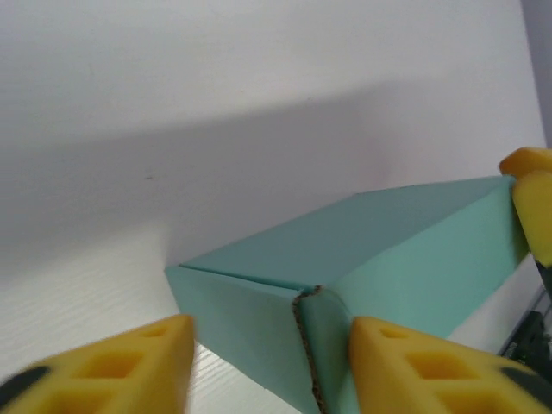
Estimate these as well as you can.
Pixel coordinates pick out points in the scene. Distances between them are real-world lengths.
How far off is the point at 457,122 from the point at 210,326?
About 34.6 cm apart.

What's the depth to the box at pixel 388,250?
Roughly 10.7 cm from the viewpoint.

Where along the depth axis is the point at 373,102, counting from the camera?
About 27.3 cm.

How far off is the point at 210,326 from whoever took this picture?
Maybe 13.5 cm.

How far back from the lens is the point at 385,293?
The depth is 10.4 cm.

